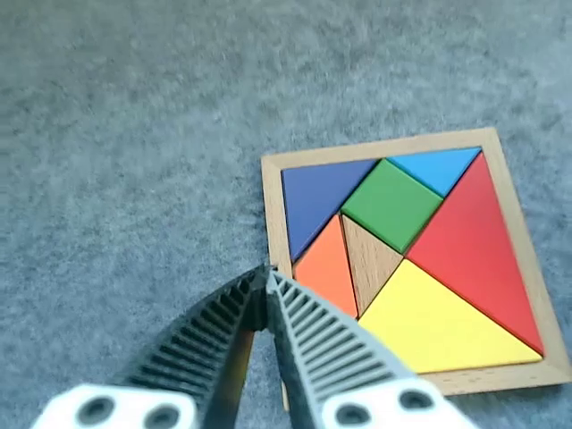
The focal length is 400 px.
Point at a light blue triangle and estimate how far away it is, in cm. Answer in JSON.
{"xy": [440, 169], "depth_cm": 19.8}
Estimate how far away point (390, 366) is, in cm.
8.3
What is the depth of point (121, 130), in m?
0.23
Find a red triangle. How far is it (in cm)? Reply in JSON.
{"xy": [463, 248], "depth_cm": 18.5}
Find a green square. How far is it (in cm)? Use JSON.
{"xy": [390, 205], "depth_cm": 19.3}
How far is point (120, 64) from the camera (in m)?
0.25
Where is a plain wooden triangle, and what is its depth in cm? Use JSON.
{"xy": [374, 261], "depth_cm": 18.5}
